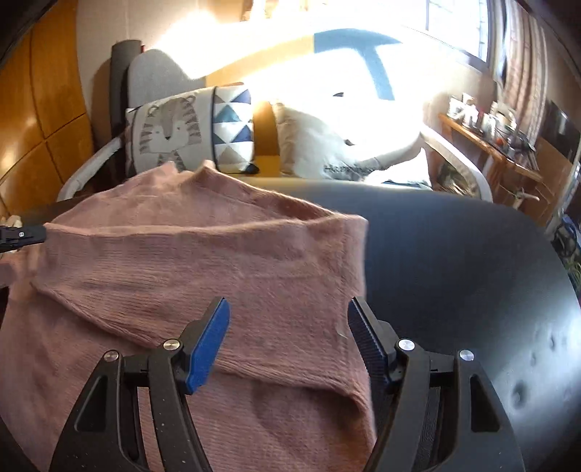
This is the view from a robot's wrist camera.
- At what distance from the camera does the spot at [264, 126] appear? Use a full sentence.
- The spot at [264, 126] appears at a camera distance of 701 millimetres.
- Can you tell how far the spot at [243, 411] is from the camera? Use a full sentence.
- In this image, the depth of the spot at [243, 411] is roughly 111 millimetres.
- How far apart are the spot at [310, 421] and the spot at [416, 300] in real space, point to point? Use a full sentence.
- The distance separating the spot at [310, 421] and the spot at [416, 300] is roughly 138 millimetres.
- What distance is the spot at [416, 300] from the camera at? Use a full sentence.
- From the lens, the spot at [416, 300] is about 177 millimetres away.
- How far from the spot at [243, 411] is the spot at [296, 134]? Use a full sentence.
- Between the spot at [296, 134] and the spot at [243, 411], the distance is 643 millimetres.
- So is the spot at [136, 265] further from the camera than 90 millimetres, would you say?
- yes
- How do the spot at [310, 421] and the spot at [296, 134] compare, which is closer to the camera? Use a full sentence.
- In this photo, of the spot at [310, 421] and the spot at [296, 134], the one closer to the camera is the spot at [310, 421].
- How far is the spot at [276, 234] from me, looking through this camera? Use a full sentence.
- The range from the camera to the spot at [276, 234] is 200 millimetres.
